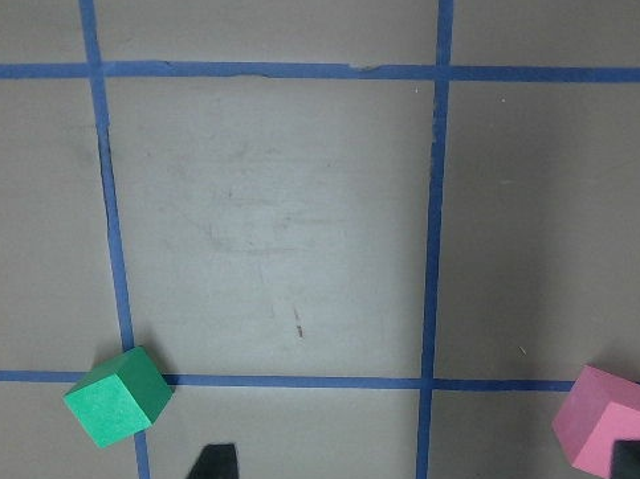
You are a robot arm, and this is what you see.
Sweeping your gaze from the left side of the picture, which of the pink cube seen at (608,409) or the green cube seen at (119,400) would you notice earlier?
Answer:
the green cube
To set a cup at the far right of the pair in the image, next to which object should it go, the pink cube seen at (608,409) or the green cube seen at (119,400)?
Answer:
the pink cube
